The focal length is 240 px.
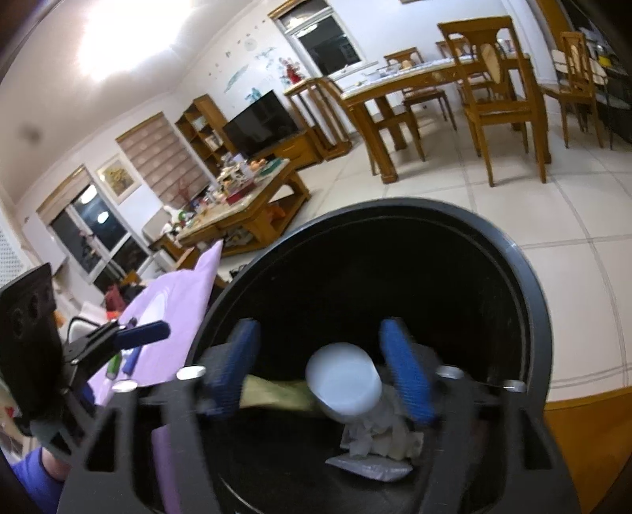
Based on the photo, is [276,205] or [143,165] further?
[143,165]

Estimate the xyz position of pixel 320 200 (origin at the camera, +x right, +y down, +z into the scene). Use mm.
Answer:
(30, -592, 2170)

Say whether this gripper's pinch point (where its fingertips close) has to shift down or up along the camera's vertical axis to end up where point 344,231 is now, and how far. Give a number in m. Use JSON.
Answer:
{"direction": "up", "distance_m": 0.071}

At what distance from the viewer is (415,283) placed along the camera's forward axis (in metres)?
0.244

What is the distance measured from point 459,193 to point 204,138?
13.131 ft

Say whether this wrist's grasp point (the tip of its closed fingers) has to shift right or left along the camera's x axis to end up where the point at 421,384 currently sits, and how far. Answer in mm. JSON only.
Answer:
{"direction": "right", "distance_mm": 33}

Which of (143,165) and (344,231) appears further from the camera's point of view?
(143,165)

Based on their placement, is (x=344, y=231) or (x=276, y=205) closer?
(x=344, y=231)

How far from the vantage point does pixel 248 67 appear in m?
2.667

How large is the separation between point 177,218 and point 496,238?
369.6 cm

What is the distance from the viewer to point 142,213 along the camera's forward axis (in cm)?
306.5

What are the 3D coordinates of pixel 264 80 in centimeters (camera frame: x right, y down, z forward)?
(-77.8, -273.4, 279.2)

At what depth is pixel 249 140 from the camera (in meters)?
3.340

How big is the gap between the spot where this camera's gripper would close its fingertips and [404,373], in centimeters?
5.8

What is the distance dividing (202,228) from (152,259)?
6.045 ft

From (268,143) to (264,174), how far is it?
5.534 feet

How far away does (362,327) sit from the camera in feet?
1.004

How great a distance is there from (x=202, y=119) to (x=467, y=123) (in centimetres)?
397.7

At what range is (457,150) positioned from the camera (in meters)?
1.655

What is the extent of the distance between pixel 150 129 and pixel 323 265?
4684 mm

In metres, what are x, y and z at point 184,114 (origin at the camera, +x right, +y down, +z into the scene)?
(-2.307, -2.622, 3.191)

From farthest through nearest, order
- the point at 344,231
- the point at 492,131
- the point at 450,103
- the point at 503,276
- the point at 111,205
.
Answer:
the point at 111,205, the point at 450,103, the point at 492,131, the point at 344,231, the point at 503,276

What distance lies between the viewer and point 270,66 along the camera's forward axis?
2603mm

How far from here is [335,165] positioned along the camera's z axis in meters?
2.684

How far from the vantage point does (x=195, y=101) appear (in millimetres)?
2998

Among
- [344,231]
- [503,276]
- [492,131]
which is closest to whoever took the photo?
[503,276]

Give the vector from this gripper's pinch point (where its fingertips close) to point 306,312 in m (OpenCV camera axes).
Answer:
(-0.014, 0.020, 0.163)
